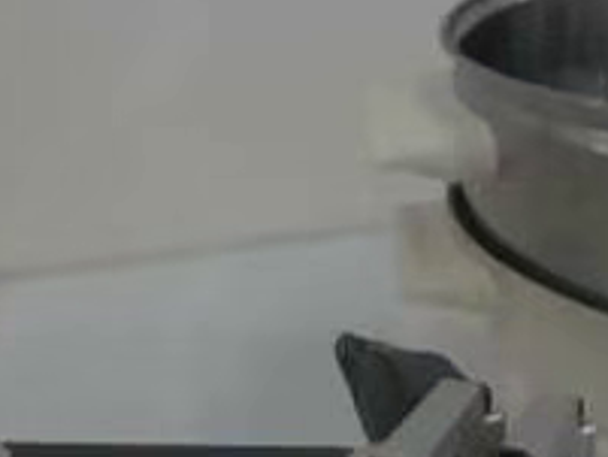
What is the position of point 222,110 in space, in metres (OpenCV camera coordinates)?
(-0.060, -0.084, 0.714)

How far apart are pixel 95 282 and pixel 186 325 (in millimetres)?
95

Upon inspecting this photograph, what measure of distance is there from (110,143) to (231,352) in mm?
179

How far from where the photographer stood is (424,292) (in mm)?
420

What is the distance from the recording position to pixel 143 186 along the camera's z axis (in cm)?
72.6

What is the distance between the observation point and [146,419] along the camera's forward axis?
0.584 metres

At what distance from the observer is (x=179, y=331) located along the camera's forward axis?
0.666m

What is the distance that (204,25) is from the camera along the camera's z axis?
2.259ft

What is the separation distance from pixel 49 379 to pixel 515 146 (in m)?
0.368

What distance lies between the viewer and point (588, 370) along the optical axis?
14.61 inches

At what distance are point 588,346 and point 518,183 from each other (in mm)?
59

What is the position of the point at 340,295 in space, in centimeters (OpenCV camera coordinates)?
(2.0, 4.3, 69.4)

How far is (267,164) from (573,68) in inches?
11.02

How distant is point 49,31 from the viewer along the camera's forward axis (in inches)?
26.38

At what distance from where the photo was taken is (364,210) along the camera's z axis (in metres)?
0.762

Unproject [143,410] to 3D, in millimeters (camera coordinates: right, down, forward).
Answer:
(-95, 105, 590)

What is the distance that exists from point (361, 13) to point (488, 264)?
1.145ft

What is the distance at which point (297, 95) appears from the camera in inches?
28.34
